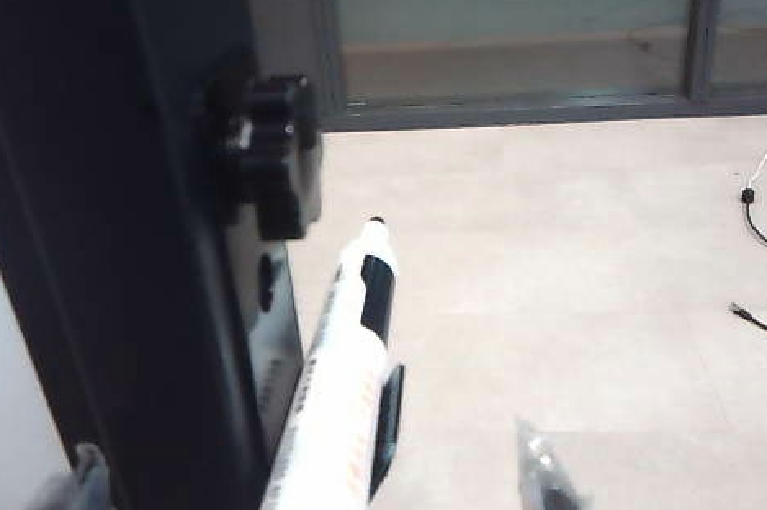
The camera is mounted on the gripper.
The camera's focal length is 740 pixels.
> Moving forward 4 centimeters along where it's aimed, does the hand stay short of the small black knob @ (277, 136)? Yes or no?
No
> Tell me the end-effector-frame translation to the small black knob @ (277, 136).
0.5 centimeters left, then 3.7 centimeters up, then 2.1 centimeters forward
